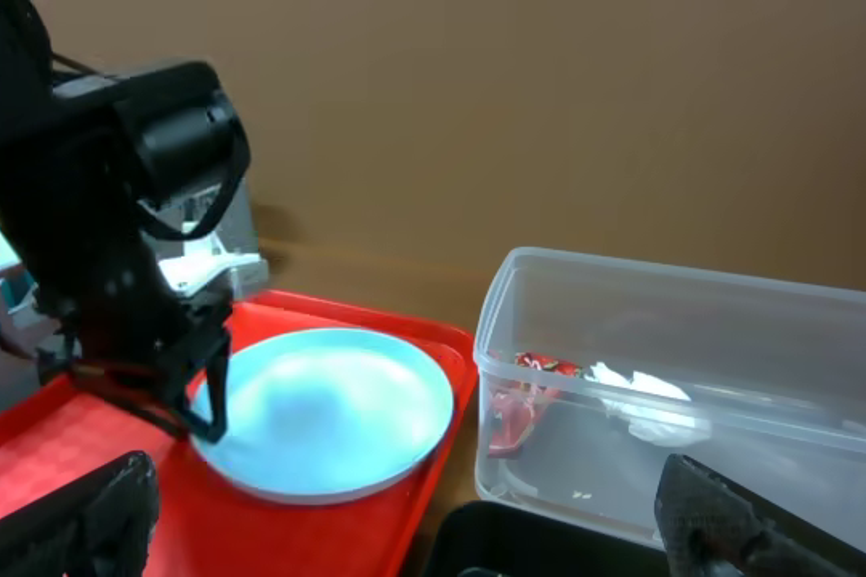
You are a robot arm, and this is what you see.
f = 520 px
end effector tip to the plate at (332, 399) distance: 313 mm
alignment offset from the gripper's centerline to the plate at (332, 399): left by 59 mm, down by 173 mm
